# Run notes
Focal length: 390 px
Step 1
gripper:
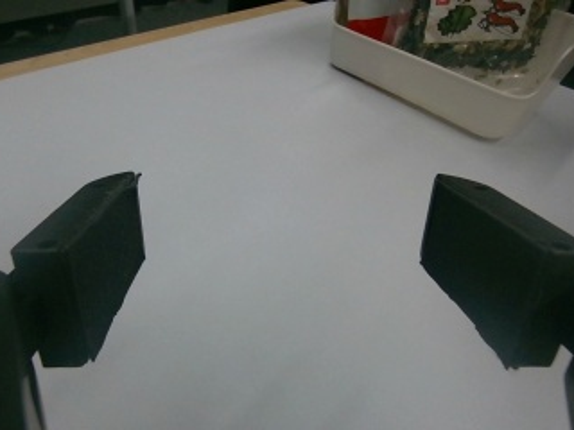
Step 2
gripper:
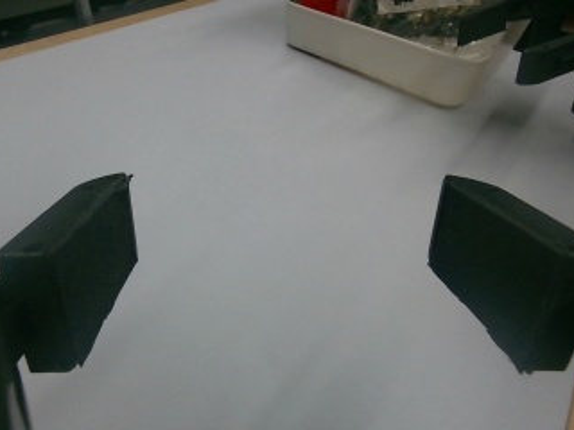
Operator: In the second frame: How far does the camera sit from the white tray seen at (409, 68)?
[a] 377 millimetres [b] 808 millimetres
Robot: a
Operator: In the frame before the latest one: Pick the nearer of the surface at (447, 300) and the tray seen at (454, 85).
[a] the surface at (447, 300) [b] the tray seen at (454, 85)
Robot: a
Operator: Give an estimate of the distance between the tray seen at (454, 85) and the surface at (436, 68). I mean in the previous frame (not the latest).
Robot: 23 millimetres
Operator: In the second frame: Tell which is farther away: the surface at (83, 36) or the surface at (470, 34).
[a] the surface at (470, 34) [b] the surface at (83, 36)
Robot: b
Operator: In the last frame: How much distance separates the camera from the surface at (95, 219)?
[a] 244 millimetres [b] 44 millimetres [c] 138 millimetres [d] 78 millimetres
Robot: d
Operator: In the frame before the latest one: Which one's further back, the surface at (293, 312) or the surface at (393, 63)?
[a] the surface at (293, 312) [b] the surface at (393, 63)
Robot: b
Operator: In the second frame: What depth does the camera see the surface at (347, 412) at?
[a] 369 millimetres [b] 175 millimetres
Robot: b
